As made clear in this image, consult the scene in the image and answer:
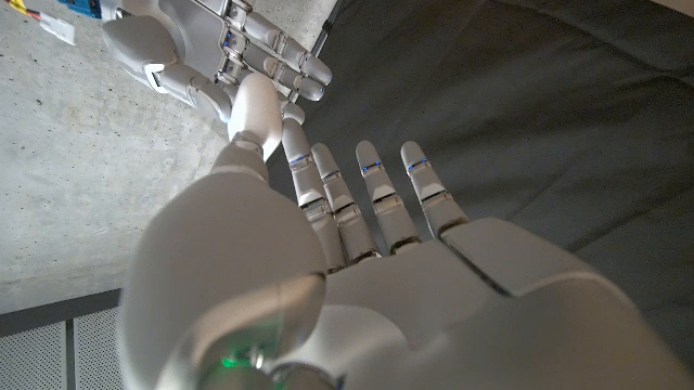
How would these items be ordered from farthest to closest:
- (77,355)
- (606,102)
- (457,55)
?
(77,355), (457,55), (606,102)

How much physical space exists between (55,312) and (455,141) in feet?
4.864

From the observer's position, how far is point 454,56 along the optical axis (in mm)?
476

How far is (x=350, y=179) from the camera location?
672 millimetres

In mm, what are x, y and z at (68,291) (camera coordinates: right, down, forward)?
(-1061, 325, 939)

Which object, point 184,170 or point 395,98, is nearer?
point 395,98

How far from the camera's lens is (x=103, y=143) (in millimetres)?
663

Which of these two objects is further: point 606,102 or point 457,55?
point 457,55

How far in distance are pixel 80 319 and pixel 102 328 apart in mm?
83

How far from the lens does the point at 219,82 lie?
229 millimetres

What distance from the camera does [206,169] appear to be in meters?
0.903

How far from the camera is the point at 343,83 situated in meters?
0.673

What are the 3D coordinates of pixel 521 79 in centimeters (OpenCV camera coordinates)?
(30.4, -18.9, 40.9)

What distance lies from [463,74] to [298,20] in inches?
20.34

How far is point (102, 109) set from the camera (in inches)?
24.08

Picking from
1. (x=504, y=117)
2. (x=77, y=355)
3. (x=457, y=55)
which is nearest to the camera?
(x=504, y=117)

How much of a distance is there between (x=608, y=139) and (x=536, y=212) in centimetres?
13.0

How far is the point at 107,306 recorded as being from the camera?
102.0cm

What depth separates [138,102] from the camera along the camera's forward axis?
64.2 cm

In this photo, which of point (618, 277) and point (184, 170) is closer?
point (618, 277)

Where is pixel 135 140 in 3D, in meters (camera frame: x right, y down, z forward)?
(-0.600, -0.162, 0.700)

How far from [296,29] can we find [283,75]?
632 mm

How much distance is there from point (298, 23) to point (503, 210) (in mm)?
719
